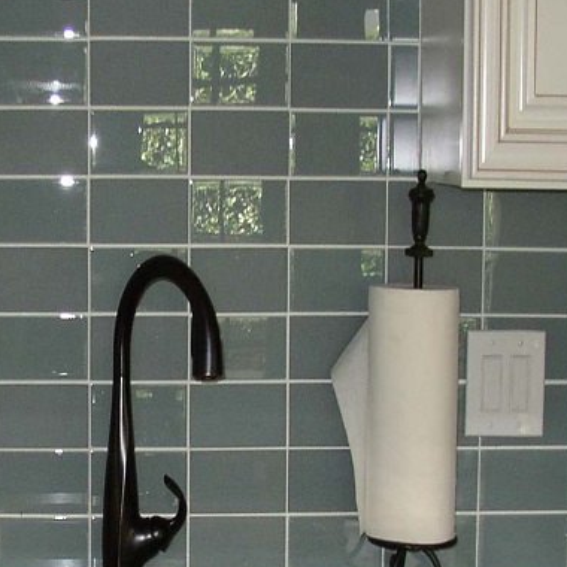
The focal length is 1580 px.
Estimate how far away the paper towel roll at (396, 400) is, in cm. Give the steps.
Edges: (394, 286), (394, 544)
Real span ≈ 32.9 cm
Span in the image = 544 − 286 = 258 px
Depth = focal length × real span / span in the image = 1580 × 32.9 / 258 = 201.5 cm
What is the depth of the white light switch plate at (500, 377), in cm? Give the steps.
Edges: (505, 330), (505, 437)
Real span ≈ 14.9 cm
Span in the image = 437 − 330 = 107 px
Depth = focal length × real span / span in the image = 1580 × 14.9 / 107 = 220.0 cm
